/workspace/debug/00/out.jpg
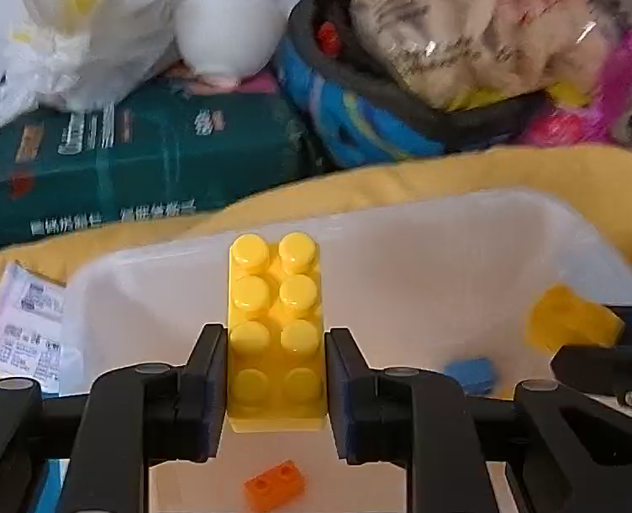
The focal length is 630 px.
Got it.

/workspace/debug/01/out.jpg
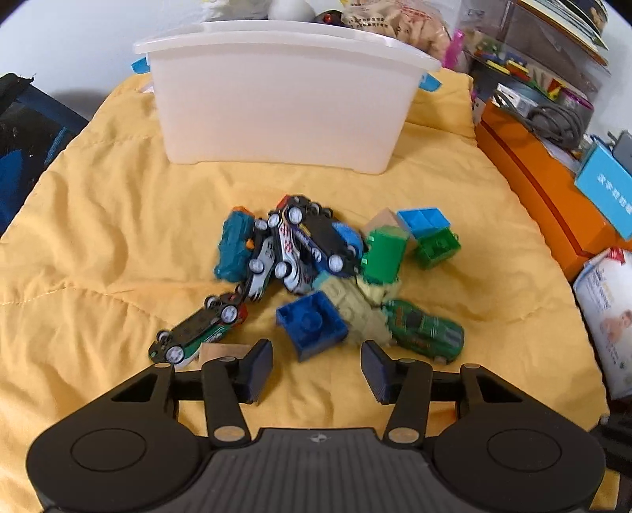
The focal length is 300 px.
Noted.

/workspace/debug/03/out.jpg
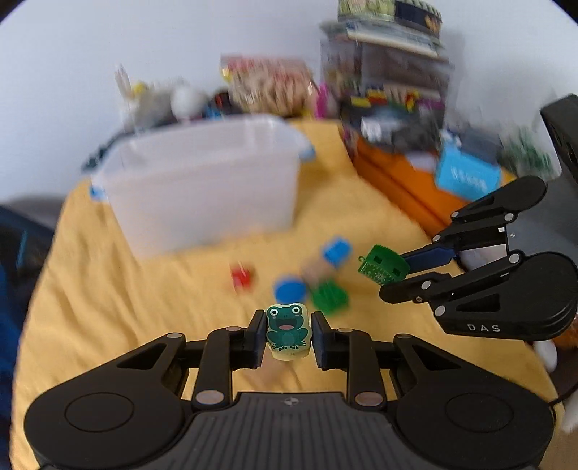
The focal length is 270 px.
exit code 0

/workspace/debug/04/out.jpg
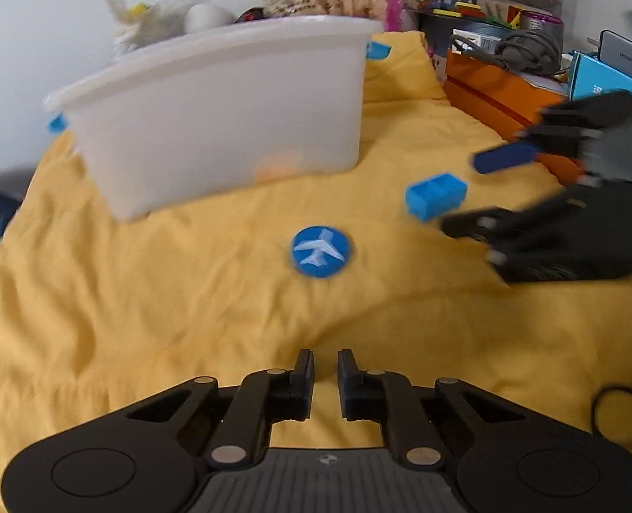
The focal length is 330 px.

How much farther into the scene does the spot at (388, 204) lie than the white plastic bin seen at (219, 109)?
3.6 cm

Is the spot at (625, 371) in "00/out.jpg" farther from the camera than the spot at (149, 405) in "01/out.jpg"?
yes

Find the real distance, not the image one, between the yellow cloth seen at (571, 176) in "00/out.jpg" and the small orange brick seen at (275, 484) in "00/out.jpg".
29.2 cm

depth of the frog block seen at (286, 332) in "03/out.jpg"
14.0 cm

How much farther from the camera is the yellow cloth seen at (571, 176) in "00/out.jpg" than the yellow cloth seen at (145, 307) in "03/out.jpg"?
14.2 cm

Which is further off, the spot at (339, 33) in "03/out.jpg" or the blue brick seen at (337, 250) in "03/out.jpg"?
the spot at (339, 33) in "03/out.jpg"

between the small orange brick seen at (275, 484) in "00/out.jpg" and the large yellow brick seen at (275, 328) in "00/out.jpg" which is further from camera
the small orange brick

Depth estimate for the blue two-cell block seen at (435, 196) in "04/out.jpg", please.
23.5 cm

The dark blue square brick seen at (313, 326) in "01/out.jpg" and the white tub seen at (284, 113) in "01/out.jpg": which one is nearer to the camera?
the dark blue square brick

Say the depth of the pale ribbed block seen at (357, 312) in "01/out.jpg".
18.0 cm

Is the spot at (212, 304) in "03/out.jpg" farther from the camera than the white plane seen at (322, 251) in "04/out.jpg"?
yes

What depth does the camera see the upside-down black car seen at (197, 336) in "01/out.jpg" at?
15.6 cm

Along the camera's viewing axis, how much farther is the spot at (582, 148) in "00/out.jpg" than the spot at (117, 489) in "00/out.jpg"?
36.9 cm

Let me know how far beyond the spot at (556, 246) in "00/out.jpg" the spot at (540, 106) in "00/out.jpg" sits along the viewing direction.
18.0 cm

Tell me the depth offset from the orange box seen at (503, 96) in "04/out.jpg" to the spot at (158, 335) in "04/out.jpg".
-16.0 cm

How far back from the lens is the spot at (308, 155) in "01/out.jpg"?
27.8 cm

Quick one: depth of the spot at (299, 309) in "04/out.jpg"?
19.1 cm

